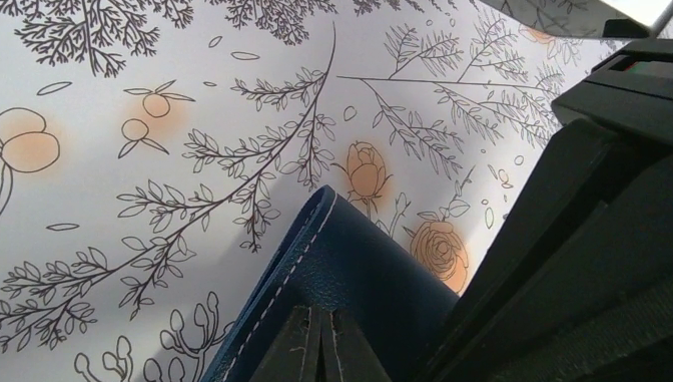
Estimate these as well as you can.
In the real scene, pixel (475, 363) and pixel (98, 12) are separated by 12 centimeters, point to point.
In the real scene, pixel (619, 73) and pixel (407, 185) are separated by 7 centimeters, point to point.
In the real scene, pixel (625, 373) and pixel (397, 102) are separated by 10 centimeters, point to point.
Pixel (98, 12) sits 11 centimeters from the camera.
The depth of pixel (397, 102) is 16 centimeters.
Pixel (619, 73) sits 10 centimeters from the camera.
